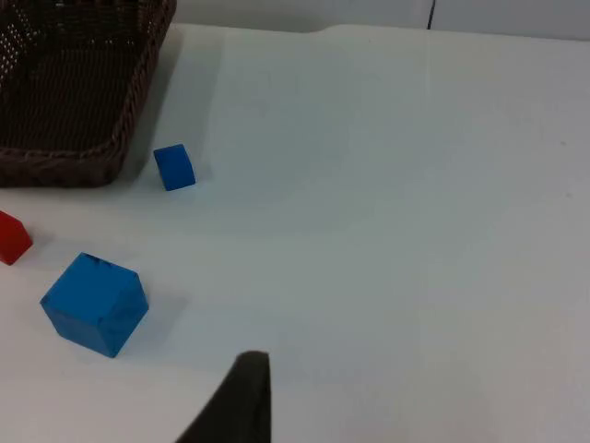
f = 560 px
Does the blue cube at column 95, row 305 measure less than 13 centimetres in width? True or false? True
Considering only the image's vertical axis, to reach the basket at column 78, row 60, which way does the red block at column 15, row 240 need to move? Up
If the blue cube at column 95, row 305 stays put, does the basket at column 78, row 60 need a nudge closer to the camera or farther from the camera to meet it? Closer
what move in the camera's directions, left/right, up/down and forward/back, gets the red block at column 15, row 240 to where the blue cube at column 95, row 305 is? 9.2 centimetres right, 4.5 centimetres down, 7.6 centimetres back
